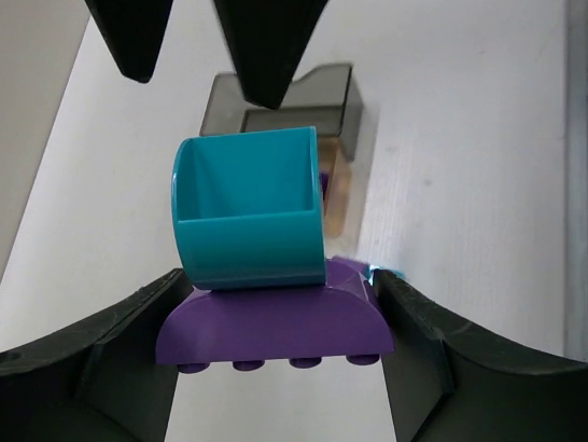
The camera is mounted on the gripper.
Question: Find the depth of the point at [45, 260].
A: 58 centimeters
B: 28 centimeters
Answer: A: 58 centimeters

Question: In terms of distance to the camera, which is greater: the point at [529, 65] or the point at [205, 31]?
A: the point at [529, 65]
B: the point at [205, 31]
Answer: B: the point at [205, 31]

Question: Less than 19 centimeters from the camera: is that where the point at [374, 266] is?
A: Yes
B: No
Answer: B: No

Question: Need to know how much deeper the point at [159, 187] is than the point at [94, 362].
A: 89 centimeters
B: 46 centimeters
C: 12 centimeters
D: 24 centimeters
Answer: B: 46 centimeters

